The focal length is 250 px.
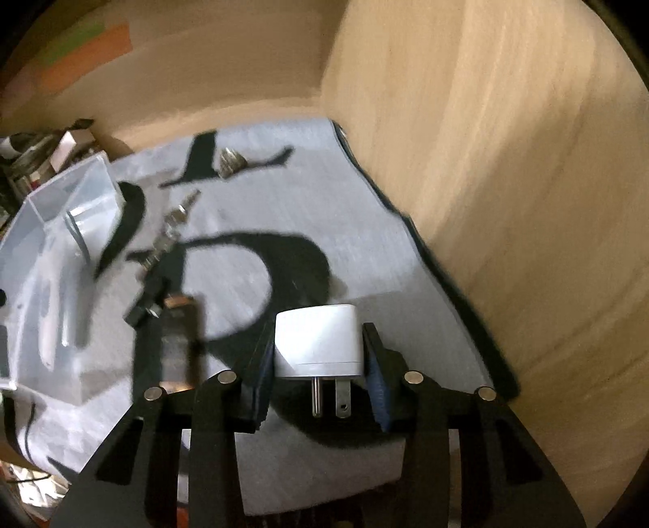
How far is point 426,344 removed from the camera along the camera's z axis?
143 mm

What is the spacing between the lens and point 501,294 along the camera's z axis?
11.6 cm

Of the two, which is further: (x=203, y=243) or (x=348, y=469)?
(x=203, y=243)

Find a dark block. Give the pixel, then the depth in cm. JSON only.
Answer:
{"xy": [179, 337], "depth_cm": 13.8}

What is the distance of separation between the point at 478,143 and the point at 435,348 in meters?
0.13

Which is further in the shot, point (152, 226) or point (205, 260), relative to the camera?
point (152, 226)

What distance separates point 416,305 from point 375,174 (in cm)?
14.9

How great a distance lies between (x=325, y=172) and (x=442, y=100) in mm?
164

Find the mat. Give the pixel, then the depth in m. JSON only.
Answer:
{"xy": [325, 211], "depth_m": 0.225}

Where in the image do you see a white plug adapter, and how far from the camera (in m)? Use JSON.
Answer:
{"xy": [319, 345], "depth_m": 0.096}

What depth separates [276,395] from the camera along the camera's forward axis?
13.0 centimetres

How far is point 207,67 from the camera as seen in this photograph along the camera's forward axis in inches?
10.88

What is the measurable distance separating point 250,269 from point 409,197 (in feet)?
0.46

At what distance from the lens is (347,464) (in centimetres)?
10.6

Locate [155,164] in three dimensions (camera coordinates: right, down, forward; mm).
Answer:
(-238, -154, 288)

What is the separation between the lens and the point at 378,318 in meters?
0.16

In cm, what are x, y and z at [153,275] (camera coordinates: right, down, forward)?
(-13.9, 0.5, 17.9)

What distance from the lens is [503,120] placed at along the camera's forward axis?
8.4cm

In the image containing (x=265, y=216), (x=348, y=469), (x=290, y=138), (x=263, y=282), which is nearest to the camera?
(x=348, y=469)

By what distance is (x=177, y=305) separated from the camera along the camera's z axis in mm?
154

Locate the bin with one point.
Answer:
[53, 252]
